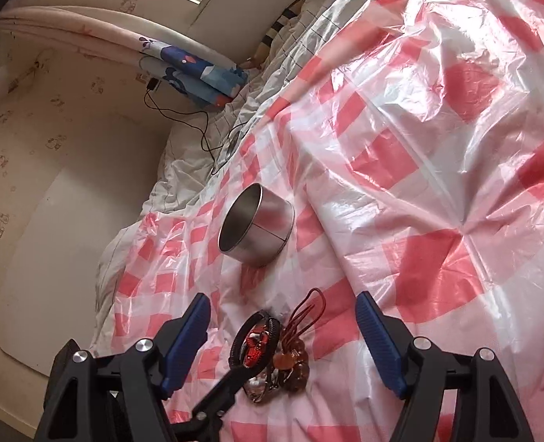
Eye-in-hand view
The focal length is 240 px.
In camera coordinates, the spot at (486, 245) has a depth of 9.5 cm.
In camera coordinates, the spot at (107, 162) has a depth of 96.6 cm.
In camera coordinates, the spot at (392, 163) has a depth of 17.6 cm.
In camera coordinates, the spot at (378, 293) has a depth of 11.6 cm.
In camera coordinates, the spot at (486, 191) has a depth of 10.5 cm.
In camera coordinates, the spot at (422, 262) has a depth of 12.3 cm.
